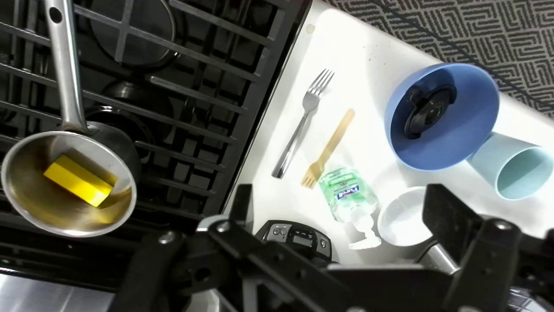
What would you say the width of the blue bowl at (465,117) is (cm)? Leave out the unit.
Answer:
18.2
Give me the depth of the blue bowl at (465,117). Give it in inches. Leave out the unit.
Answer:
20.9
